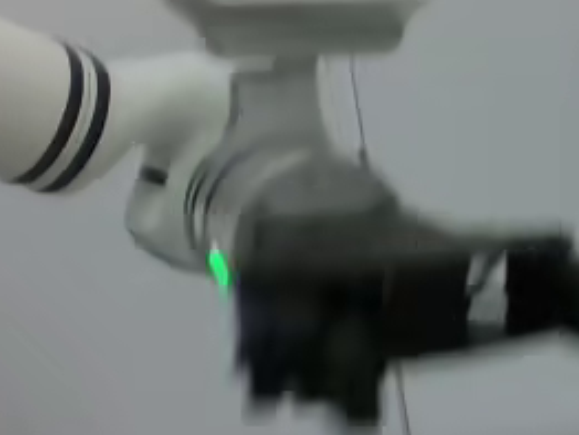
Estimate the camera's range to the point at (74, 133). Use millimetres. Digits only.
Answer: 487
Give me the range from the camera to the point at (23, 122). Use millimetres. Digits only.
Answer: 476
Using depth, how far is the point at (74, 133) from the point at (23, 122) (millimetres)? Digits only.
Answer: 19
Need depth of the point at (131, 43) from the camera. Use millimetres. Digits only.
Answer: 784
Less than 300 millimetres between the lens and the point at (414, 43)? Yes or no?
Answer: no
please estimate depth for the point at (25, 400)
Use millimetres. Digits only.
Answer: 795
